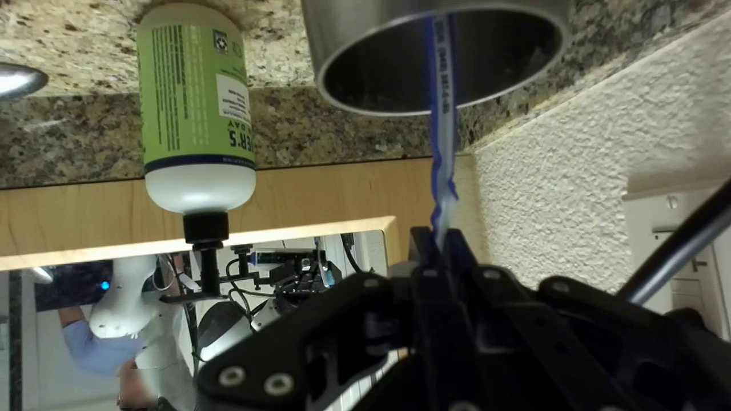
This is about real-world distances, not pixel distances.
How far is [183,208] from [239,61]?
10.7 cm

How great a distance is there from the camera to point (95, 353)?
2431mm

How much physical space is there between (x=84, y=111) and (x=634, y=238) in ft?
1.455

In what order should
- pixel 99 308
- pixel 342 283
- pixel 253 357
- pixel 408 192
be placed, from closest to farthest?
pixel 253 357 → pixel 342 283 → pixel 408 192 → pixel 99 308

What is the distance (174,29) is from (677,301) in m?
0.329

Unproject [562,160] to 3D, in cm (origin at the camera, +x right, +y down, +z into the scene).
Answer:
(14.5, -3.5, 30.8)

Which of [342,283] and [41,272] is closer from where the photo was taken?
[342,283]

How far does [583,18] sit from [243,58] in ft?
0.725

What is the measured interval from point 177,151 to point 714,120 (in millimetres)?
280

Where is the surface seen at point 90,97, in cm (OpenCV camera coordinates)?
(-24.9, -10.0, 38.0)

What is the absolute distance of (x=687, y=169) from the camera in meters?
0.216

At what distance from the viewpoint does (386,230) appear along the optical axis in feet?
1.380

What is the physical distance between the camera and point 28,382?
3.140 meters

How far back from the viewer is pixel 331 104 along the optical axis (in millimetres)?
418

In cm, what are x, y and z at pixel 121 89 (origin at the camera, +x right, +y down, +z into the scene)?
(-22.0, -10.7, 37.9)

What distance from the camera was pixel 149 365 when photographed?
4.311ft

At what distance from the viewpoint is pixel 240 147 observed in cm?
26.4

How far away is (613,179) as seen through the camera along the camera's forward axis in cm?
26.5

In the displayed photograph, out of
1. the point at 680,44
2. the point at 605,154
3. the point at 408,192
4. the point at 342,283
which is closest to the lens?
the point at 342,283

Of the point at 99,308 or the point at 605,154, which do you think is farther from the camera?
the point at 99,308

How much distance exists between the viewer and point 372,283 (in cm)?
11.9

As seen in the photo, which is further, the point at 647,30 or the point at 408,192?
the point at 408,192

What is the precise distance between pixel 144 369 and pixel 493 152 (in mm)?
1346
